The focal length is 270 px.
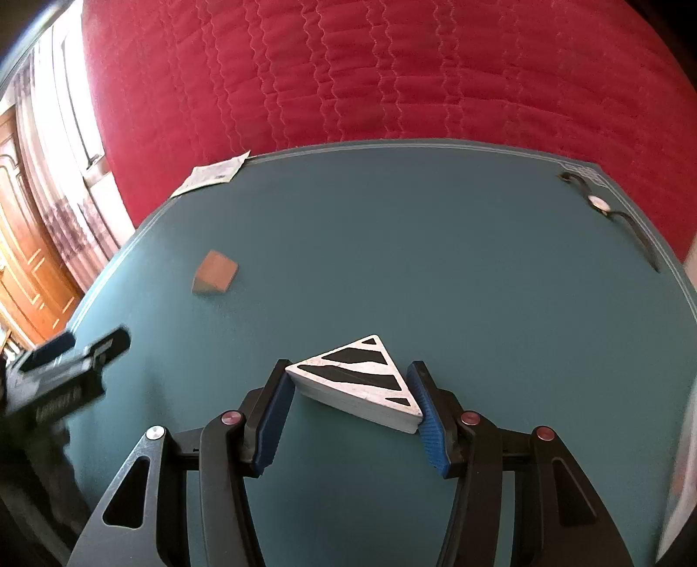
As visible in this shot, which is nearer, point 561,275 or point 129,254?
point 561,275

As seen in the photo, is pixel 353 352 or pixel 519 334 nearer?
pixel 353 352

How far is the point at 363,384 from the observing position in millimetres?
98

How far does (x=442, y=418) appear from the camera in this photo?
77 millimetres

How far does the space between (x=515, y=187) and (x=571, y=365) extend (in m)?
0.208

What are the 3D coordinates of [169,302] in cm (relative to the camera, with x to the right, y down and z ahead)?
(-15.7, 0.6, 19.7)

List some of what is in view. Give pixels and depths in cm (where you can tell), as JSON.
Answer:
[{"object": "green mat", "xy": [436, 262], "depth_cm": 17.8}, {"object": "brown wooden wedge", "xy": [214, 273], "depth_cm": 19.1}, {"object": "printed paper sheet", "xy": [214, 175], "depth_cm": 38.7}, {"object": "red quilted backdrop", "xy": [370, 66], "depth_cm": 29.8}, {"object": "wristwatch", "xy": [610, 210]}, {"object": "striped triangular block", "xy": [360, 380], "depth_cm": 9.9}]

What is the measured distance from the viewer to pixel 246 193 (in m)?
0.312

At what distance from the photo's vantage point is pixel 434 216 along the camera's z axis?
215mm

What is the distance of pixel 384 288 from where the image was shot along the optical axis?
0.558 feet

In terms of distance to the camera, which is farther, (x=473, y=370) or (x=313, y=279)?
(x=313, y=279)

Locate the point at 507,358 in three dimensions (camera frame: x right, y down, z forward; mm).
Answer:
(84, 34, 124)

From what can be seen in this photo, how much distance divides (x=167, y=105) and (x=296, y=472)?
2.199 feet

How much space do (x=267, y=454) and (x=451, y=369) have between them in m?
0.096

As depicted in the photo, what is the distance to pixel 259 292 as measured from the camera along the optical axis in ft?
0.610

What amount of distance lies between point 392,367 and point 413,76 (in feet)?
1.359

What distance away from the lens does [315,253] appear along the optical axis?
20.5cm

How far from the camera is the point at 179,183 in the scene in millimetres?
512
